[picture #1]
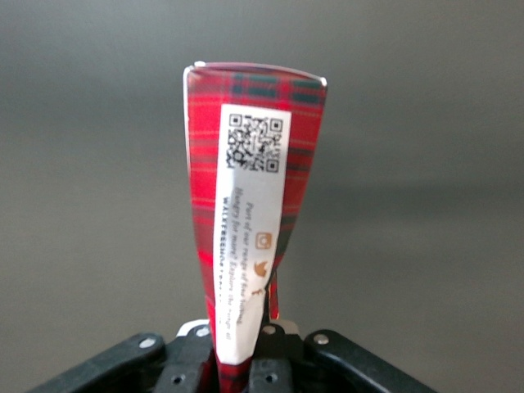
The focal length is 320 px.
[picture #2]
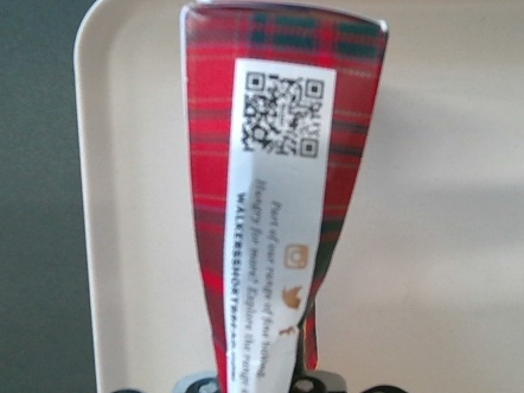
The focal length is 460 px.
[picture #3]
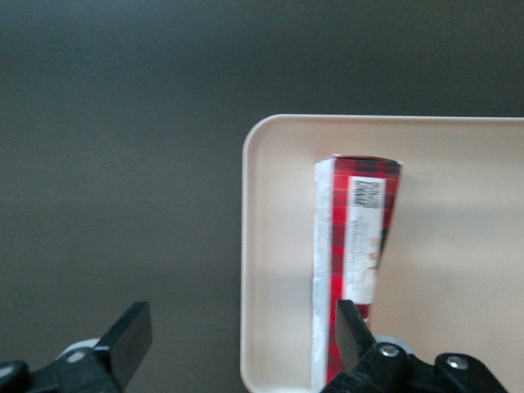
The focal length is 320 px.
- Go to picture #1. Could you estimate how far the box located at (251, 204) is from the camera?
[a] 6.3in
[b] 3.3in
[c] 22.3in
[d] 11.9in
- b
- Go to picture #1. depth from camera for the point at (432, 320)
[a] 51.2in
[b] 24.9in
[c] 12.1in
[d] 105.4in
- c
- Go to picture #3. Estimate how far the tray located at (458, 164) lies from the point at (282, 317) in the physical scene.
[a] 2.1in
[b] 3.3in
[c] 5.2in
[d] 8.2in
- d
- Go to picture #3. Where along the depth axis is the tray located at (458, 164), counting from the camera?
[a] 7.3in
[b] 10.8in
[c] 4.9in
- b
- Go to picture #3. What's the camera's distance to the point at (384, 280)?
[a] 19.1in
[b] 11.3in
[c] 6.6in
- b
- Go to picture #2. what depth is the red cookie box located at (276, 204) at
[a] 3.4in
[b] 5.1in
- a
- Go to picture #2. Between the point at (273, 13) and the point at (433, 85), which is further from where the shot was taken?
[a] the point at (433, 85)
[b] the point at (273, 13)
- a
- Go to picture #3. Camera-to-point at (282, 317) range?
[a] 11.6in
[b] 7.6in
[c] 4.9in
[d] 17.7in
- a
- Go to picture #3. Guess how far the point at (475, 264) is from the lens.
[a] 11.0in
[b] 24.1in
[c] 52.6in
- a
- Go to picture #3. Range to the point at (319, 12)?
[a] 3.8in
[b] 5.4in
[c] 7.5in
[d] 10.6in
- d
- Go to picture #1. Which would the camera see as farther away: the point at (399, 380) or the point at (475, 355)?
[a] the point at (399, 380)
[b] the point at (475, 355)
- b
